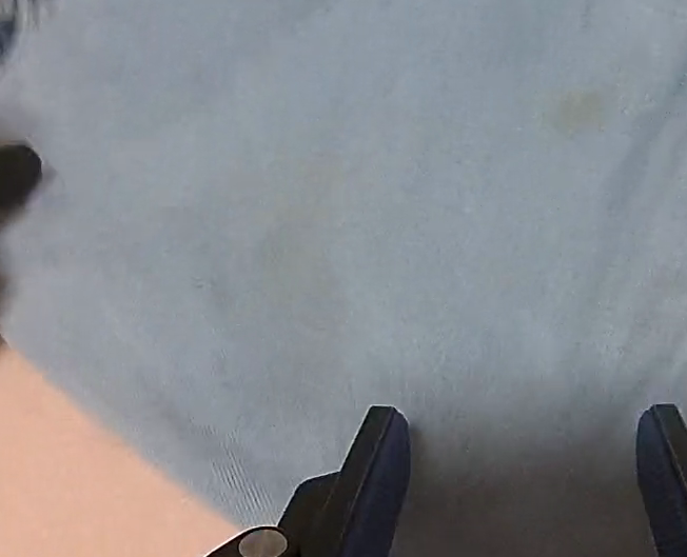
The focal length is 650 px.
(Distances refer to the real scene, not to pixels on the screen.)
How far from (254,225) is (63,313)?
6.1cm

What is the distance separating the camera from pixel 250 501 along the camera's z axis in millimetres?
134

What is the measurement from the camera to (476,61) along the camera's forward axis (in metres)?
0.170

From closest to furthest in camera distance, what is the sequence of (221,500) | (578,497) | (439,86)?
(578,497)
(221,500)
(439,86)

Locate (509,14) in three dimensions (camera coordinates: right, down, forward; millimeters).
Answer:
(45, -77, 175)

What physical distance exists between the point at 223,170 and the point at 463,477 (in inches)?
4.03

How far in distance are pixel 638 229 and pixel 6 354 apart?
17.4 cm

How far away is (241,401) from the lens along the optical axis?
14.4 cm

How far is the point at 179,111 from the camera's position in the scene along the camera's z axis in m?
0.192

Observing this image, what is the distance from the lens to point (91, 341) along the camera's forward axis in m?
0.164

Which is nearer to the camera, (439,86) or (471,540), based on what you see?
(471,540)

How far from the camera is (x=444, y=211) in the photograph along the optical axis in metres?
0.152

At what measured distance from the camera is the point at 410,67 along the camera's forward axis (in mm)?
175

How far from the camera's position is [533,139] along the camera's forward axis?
0.154m

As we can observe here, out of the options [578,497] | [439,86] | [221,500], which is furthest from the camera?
[439,86]

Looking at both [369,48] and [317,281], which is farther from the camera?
[369,48]

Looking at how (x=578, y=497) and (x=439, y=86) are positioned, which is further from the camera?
(x=439, y=86)

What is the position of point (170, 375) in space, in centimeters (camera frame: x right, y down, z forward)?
(-4.2, 2.3, 15.3)

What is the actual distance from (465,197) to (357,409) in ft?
0.183

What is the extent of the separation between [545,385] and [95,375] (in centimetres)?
11.0

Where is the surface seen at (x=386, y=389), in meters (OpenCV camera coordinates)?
(0.008, 0.023, 0.136)

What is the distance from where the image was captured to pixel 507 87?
0.536 ft

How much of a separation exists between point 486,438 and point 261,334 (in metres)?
0.056
